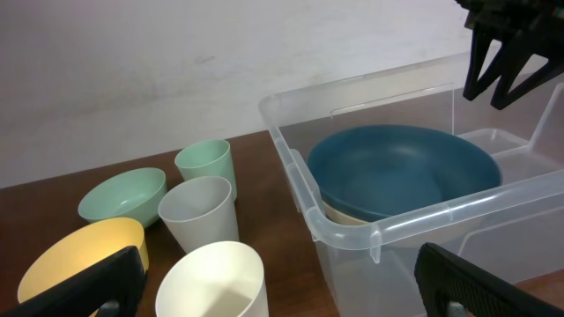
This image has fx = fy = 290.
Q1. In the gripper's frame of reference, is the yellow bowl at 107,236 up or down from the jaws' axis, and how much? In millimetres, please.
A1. down 160 mm

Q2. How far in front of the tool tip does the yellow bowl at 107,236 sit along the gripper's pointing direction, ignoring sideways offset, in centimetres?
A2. 19.3 cm

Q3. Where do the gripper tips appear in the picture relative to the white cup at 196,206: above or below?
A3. below

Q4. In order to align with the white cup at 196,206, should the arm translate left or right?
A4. left

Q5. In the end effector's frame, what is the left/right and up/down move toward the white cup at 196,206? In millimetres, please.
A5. left 100 mm; down 123 mm

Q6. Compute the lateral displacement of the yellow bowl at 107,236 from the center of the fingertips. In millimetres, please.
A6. left 211 mm

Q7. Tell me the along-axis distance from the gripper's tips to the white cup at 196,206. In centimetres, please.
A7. 20.3 cm

